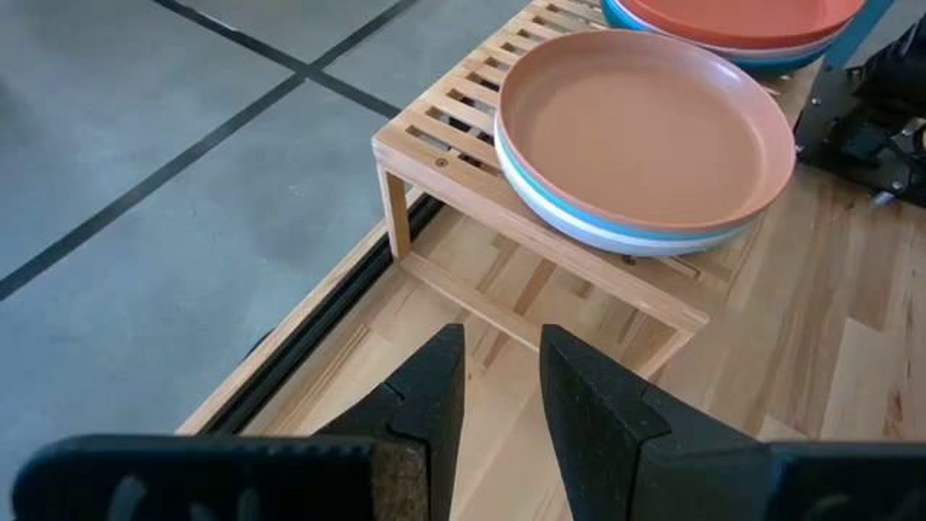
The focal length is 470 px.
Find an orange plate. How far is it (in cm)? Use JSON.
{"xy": [644, 129], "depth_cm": 31.9}
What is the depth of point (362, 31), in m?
2.244
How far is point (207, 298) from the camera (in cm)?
140.8
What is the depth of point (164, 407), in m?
1.222
